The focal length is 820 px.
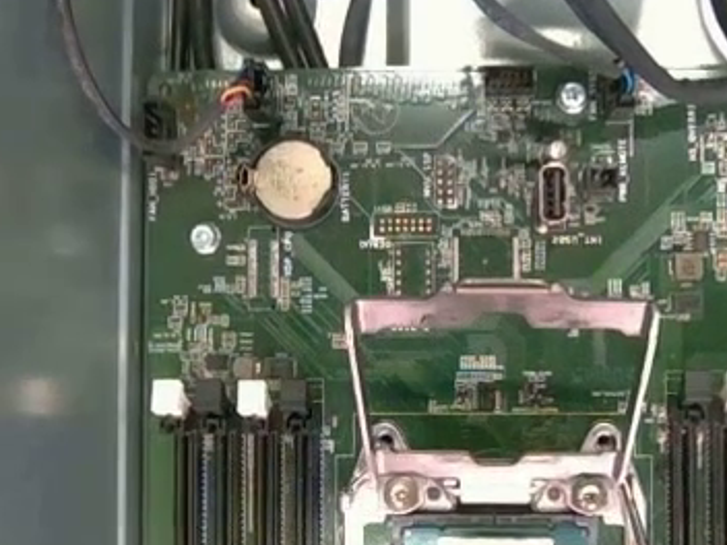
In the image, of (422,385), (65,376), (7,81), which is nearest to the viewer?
(7,81)

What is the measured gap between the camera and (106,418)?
8.04 inches

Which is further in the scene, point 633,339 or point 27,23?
point 633,339

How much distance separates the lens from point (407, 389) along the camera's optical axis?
0.681 feet

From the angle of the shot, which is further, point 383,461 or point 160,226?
point 160,226

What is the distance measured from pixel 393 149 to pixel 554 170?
4.3cm

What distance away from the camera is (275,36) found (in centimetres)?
22.9

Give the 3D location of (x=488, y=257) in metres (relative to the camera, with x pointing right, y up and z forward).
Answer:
(0.032, 0.004, 0.207)

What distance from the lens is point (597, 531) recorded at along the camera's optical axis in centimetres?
19.5

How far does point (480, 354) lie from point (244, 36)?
11.1cm

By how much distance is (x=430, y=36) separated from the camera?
228mm

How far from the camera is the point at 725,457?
0.630 feet

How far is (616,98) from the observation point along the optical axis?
0.193 meters

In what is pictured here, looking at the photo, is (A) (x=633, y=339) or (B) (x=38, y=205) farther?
(A) (x=633, y=339)

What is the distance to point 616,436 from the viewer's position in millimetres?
194

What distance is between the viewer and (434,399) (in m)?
0.206

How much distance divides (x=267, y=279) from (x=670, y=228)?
10.4 cm

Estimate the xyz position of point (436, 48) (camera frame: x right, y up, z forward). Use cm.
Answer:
(2.1, 6.1, 22.7)

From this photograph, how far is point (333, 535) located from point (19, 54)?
129 mm

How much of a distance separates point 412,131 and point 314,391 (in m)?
0.071

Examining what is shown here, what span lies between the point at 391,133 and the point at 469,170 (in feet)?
0.073

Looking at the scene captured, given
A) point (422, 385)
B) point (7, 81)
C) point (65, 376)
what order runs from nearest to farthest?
1. point (7, 81)
2. point (65, 376)
3. point (422, 385)

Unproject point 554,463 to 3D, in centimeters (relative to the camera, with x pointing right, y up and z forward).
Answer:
(4.7, -4.7, 19.5)
